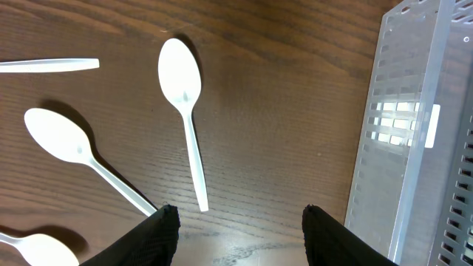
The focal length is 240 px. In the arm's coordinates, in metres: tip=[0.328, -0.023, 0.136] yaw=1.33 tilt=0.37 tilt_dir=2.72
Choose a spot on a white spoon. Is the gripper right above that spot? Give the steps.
White spoon: pixel (45, 252)
Going straight down, the gripper lands at: (227, 153)
Error right in the image ≈ -0.183 m
Error up in the image ≈ -0.103 m
Image right, in the arm's axes = (cos(yaw), sin(yaw)) = (cos(1.33), sin(1.33)) = (0.238, 0.971)
Image up, in the arm's axes = (-sin(yaw), cos(yaw)) = (-0.971, 0.238)
Move = error right * image right + error up * image up = -0.183 * (0.238, 0.971) + (-0.103) * (-0.971, 0.238) = (0.056, -0.202) m
New position = tip + move = (0.328, -0.023) + (0.056, -0.202) = (0.384, -0.225) m
Length of the move = sqrt(0.056^2 + (-0.202)^2) = 0.210 m
Lined up (within 0.02 m)? 0.210 >= 0.02, so no
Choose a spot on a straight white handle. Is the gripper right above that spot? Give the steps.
Straight white handle: pixel (61, 65)
Going straight down, the gripper lands at: (227, 153)
Error right in the image ≈ -0.156 m
Error up in the image ≈ 0.082 m
Image right, in the arm's axes = (cos(yaw), sin(yaw)) = (cos(1.33), sin(1.33)) = (0.238, 0.971)
Image up, in the arm's axes = (-sin(yaw), cos(yaw)) = (-0.971, 0.238)
Move = error right * image right + error up * image up = -0.156 * (0.238, 0.971) + 0.082 * (-0.971, 0.238) = (-0.117, -0.132) m
New position = tip + move = (0.328, -0.023) + (-0.117, -0.132) = (0.211, -0.155) m
Length of the move = sqrt((-0.117)^2 + (-0.132)^2) = 0.176 m
Lined up (within 0.02 m)? 0.176 >= 0.02, so no
